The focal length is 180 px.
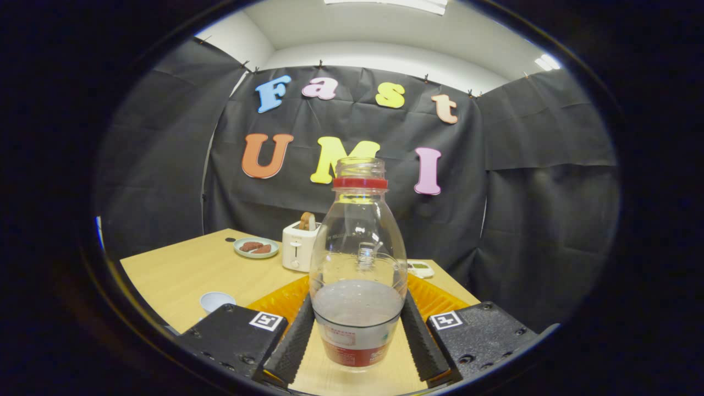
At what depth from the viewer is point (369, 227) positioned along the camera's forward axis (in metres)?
0.09

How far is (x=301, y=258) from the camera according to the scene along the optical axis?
0.56 metres

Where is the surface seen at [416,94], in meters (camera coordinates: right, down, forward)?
(0.399, -0.849, 0.949)

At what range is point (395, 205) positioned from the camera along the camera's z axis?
3.053 feet

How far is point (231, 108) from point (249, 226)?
3.331ft

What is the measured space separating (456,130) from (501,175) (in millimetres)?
433

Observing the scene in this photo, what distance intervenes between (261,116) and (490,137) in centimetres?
152.7

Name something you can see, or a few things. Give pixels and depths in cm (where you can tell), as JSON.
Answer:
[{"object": "plate", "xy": [256, 247], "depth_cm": 68.7}, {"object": "wooden table", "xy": [182, 274]}, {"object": "orange ridged mat", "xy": [285, 299], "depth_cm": 9.3}, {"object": "white toaster", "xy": [297, 246], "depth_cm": 55.0}, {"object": "small pale cup", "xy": [215, 302]}]

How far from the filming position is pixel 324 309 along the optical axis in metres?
0.09

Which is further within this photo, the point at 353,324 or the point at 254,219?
the point at 254,219

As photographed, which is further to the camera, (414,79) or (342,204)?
(414,79)

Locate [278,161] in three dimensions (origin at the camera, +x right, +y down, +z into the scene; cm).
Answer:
(-44.8, -28.1, 92.4)

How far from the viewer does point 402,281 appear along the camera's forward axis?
9.2cm

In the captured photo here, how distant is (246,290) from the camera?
0.37m

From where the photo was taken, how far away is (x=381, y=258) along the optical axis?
0.289ft

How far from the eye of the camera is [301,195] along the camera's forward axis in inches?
36.21

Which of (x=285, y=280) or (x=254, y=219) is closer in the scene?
(x=285, y=280)

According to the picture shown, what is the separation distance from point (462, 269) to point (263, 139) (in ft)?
5.07
